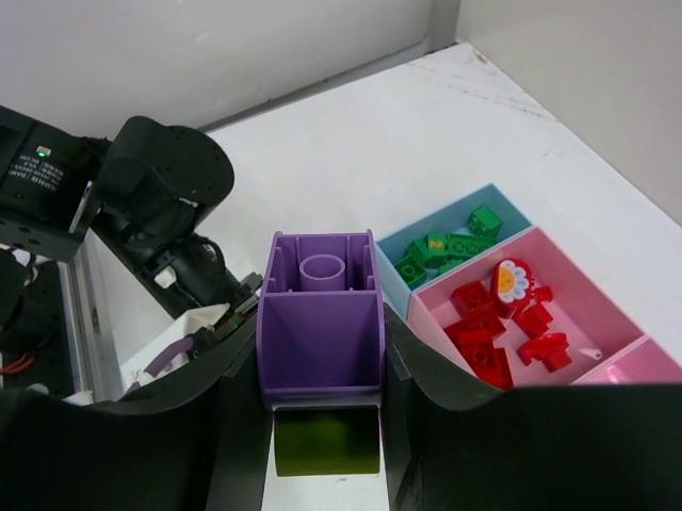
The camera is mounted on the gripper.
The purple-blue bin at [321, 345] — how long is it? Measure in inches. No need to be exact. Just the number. 2
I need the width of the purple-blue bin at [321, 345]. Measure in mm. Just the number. 32
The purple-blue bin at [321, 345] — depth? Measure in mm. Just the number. 111
